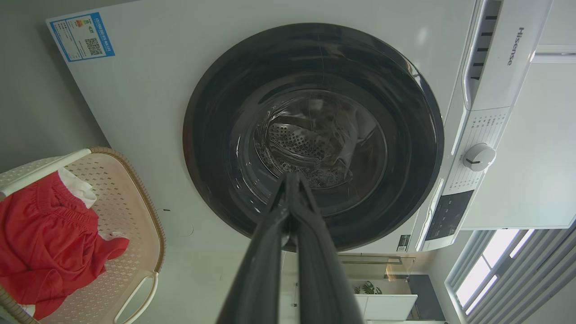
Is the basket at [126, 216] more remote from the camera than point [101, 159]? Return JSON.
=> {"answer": true}
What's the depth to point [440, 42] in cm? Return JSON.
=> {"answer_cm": 32.7}
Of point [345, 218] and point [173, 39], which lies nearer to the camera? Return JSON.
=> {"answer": "point [173, 39]"}
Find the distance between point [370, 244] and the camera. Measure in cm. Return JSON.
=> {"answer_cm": 56.0}
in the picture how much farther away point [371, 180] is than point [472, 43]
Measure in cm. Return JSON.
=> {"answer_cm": 14.6}
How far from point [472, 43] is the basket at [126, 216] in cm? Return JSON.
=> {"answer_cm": 72.1}
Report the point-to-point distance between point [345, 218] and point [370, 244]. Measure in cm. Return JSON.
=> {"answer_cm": 11.0}
